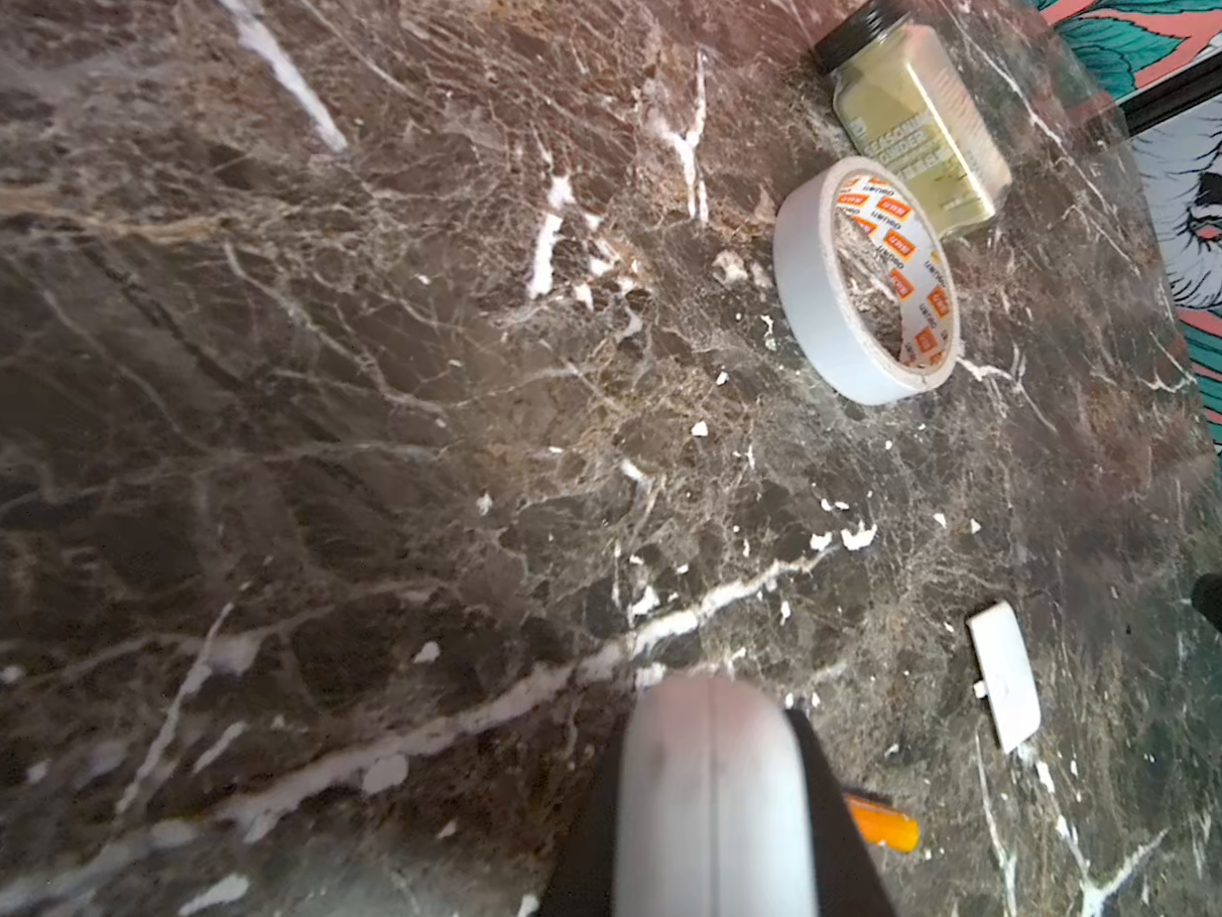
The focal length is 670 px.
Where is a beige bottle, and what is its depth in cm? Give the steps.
Pixel: (905, 108)
Edge pixels: (853, 13), (970, 227)
Span in the image = √((970 - 853)² + (227 - 13)²) = 244 px
Physical span ≈ 10.3 cm
Depth = focal length × physical span / span in the image = 670 × 10.3 / 244 = 28.3 cm
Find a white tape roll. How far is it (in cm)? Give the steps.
Pixel: (825, 199)
Edge pixels: (824, 171), (904, 397)
Span in the image = √((904 - 824)² + (397 - 171)²) = 240 px
Physical span ≈ 8.4 cm
Depth = focal length × physical span / span in the image = 670 × 8.4 / 240 = 23.4 cm
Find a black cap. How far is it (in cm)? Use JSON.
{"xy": [885, 9], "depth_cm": 28.8}
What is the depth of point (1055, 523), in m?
0.355
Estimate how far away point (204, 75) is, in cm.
14.1
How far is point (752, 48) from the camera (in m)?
0.283
